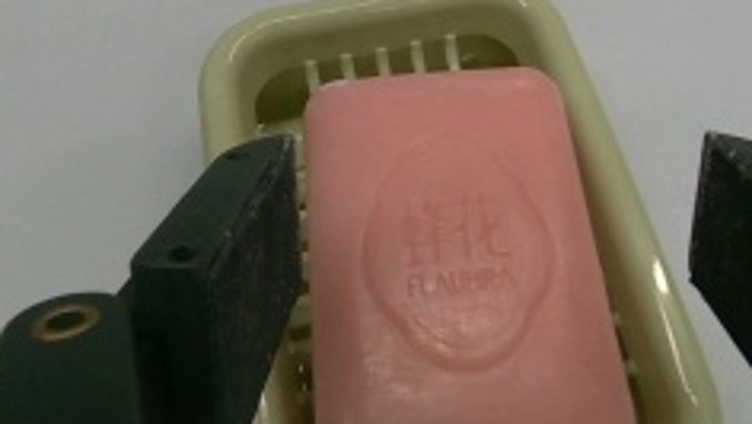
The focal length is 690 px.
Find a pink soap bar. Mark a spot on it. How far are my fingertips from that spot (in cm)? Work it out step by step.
Where the fingertips would meet: pixel (483, 189), depth ≈ 11.4 cm
Pink soap bar: pixel (473, 390), depth ≈ 11.3 cm
Ahead = object depth − fingertip depth = 11.3 − 11.4 = -0.1 cm
Right of the fingertips ≈ -0.2 cm
Down from the fingertips ≈ 3.3 cm
Distance = √(ahead² + right² + down²) = √((-0.1)² + (-0.2)² + 3.3²) = 3.3 cm
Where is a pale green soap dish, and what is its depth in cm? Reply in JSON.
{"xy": [466, 23], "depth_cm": 16.9}
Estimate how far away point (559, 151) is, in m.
0.13
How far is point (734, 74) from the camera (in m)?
0.19
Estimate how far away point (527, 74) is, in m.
0.14
